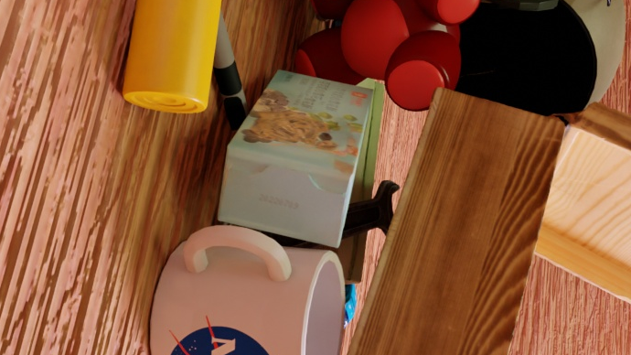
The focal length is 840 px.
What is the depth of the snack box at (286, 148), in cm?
55.4
